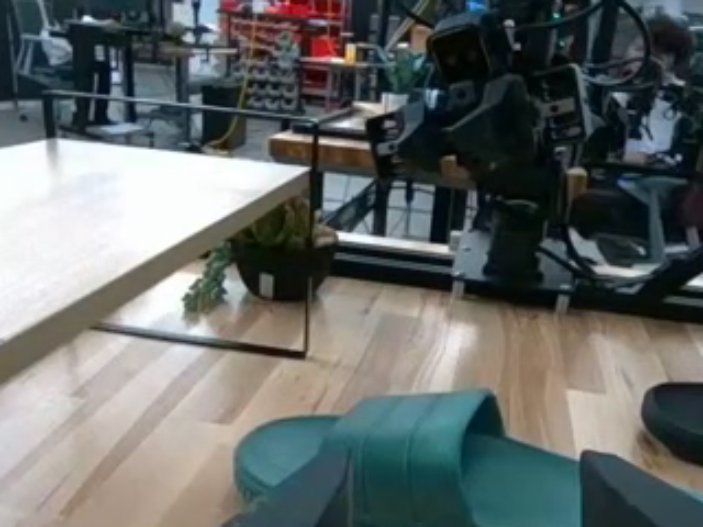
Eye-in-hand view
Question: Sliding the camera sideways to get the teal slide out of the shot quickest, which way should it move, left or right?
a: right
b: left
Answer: b

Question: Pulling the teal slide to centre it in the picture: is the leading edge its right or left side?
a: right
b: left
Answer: b

